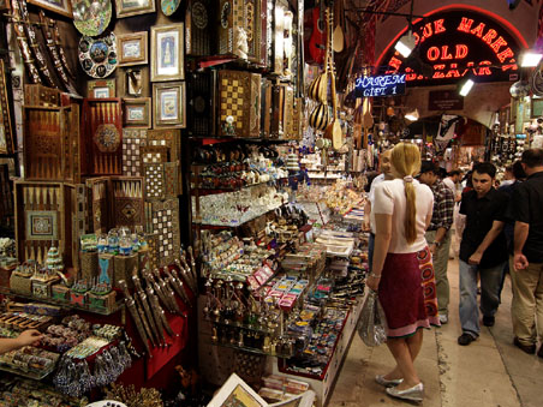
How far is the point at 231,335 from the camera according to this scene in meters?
2.82

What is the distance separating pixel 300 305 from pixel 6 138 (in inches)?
98.8

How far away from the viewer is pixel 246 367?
2.88m

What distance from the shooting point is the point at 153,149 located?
8.99 feet

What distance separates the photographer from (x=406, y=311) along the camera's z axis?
2772 mm

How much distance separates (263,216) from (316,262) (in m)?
0.70

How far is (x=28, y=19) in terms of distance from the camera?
2561 millimetres

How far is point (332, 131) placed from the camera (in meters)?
5.30

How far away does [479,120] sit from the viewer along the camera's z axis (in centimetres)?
1626

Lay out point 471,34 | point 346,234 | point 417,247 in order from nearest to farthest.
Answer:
point 417,247, point 346,234, point 471,34

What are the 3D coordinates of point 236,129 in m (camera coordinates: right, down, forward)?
(-0.27, -0.56, 2.92)

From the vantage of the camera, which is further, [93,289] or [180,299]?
[180,299]

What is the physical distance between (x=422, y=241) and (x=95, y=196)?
2.26 meters

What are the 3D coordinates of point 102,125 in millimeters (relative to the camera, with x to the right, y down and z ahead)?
(-1227, -566, 2793)

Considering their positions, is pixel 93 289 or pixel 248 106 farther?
pixel 248 106

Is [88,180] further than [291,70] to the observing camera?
No

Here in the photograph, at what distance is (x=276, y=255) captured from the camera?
356cm

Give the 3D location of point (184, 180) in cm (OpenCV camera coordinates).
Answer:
(-66, -17, 295)

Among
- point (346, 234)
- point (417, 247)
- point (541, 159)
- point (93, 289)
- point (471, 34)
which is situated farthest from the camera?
point (471, 34)

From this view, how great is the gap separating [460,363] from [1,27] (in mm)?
4442

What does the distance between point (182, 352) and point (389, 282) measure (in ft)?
5.28

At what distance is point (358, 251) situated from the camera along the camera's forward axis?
5003mm

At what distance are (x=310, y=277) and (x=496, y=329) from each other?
2.18 metres
